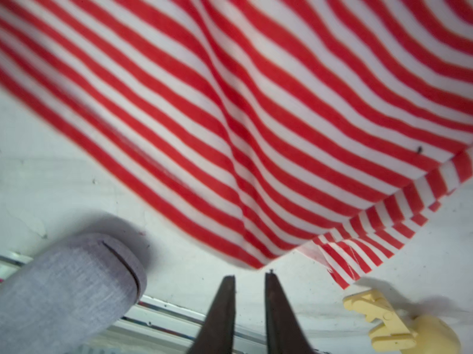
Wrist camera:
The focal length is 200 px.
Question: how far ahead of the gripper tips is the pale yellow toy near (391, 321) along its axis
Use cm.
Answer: 3 cm

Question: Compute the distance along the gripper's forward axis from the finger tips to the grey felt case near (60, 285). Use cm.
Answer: 2 cm

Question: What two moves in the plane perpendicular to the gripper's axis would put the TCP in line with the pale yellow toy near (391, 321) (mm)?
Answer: right 113 mm; down 81 mm

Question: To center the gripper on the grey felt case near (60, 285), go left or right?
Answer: left

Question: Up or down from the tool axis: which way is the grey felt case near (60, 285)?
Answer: down

